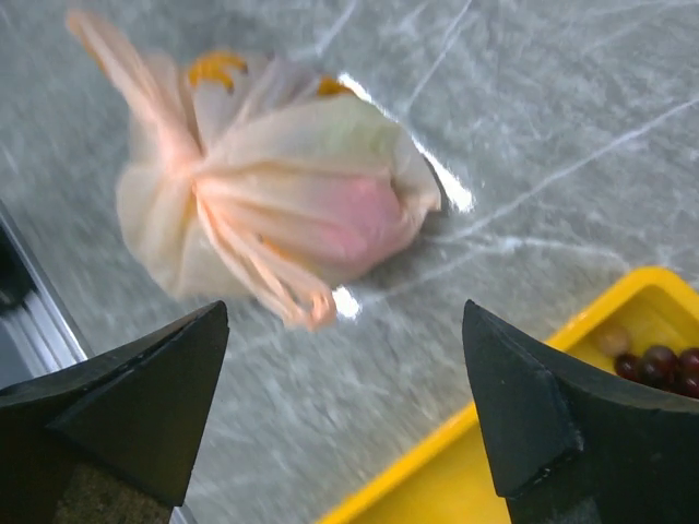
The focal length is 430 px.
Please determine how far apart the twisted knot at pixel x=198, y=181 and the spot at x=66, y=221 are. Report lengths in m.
around 0.340 m
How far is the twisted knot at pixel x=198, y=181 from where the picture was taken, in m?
around 0.318 m
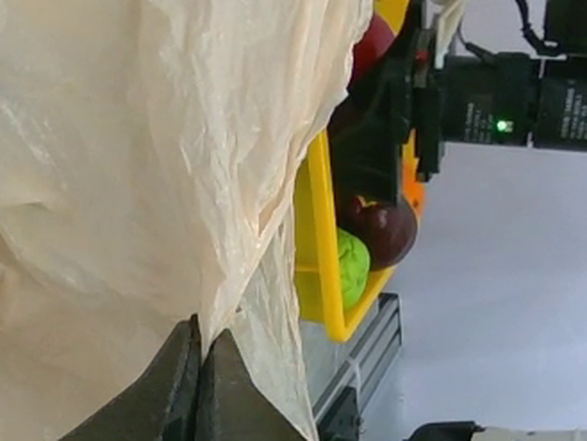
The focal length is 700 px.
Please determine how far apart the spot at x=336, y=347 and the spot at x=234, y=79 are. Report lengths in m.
around 0.555 m
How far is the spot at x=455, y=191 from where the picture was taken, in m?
around 0.816 m
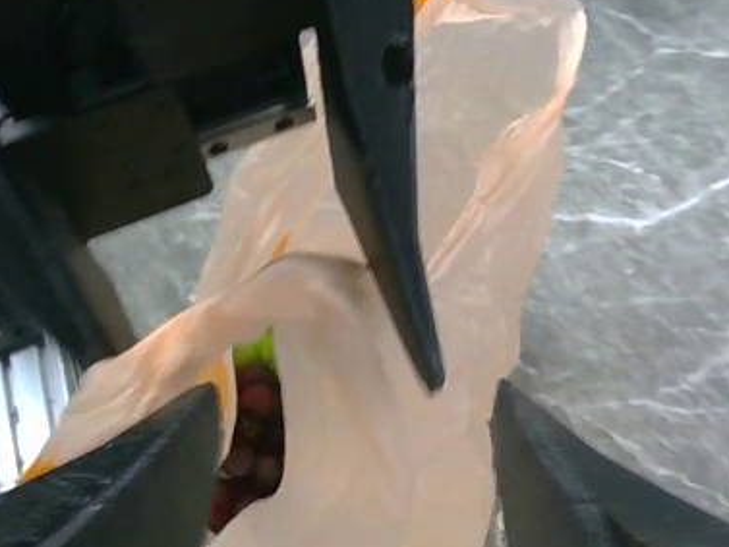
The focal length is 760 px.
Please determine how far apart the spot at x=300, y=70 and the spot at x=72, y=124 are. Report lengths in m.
around 0.066 m
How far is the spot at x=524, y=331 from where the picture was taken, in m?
around 0.547 m
